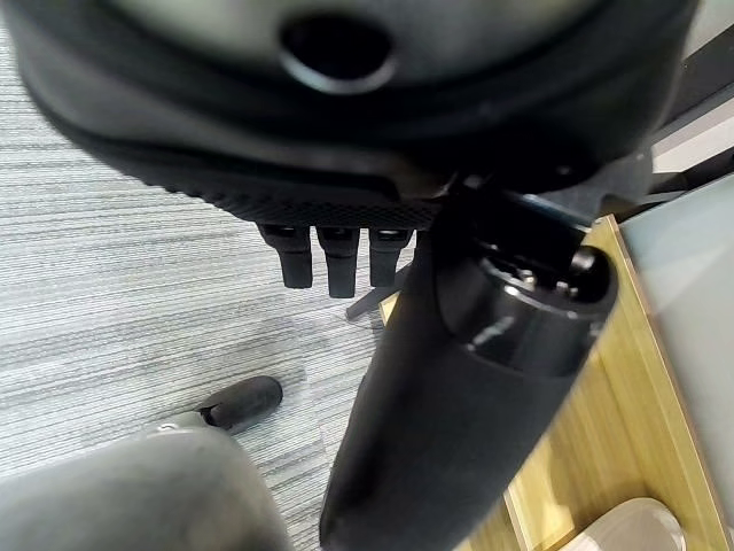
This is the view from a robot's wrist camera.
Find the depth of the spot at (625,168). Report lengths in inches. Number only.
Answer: 2.4
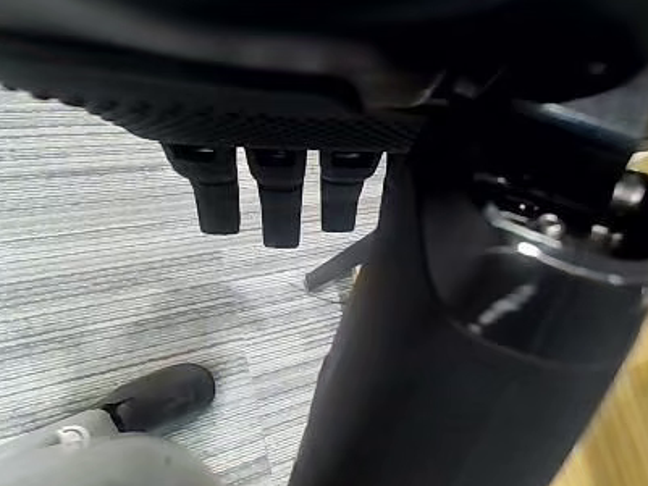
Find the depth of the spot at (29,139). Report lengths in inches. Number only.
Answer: 21.8
